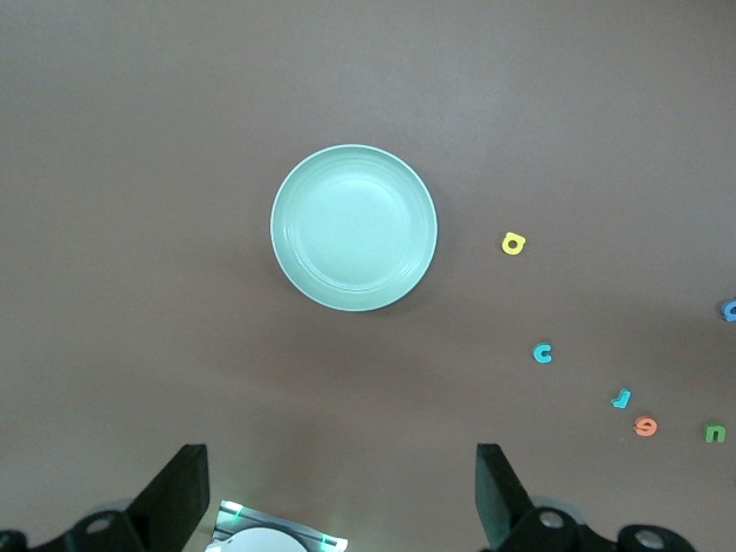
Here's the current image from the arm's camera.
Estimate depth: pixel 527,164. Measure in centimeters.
About 52.9 cm
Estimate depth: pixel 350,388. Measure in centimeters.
About 60.6 cm
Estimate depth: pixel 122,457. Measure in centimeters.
About 65.7 cm
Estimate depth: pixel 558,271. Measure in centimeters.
About 55.3 cm
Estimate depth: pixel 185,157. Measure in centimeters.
About 55.7 cm
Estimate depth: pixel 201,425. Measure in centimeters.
About 63.5 cm
